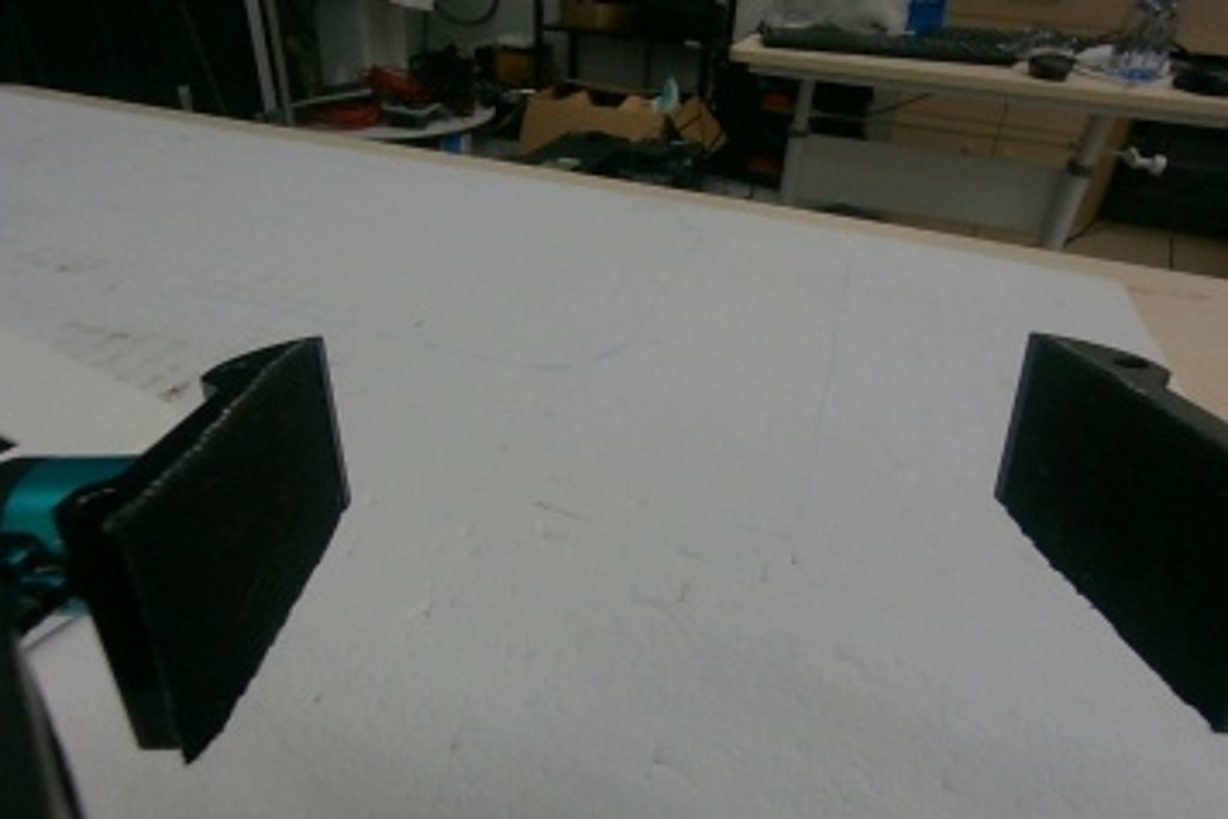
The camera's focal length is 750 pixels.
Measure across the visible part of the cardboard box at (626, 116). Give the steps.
Real span ≈ 65.8 cm
Edge pixels: (524, 119), (709, 115)
Span in the image = √((709 − 524)² + (119 − 115)²) = 185 px
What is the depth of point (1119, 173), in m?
2.04
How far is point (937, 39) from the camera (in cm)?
134.5
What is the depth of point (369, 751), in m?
0.14
